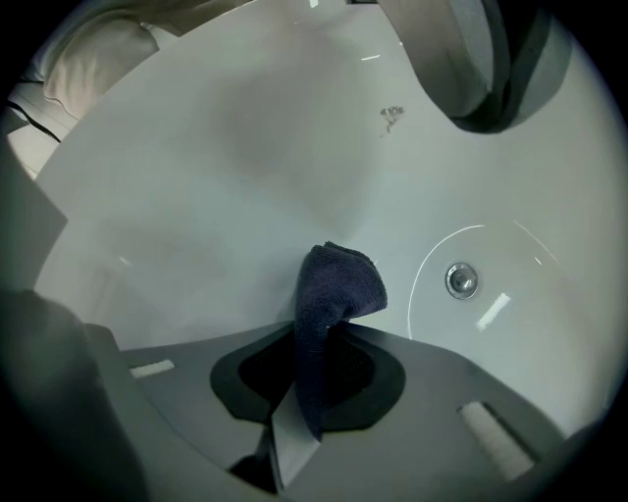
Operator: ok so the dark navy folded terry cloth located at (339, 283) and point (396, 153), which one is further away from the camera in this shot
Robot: Point (396, 153).
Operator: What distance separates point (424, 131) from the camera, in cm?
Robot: About 13.5 cm.
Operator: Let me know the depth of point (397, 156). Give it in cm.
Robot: About 15.3 cm.
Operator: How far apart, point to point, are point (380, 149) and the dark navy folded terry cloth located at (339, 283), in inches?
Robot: About 6.4 in.
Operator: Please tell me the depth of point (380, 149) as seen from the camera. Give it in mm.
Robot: About 147 mm.
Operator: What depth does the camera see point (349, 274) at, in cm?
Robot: About 10.1 cm.
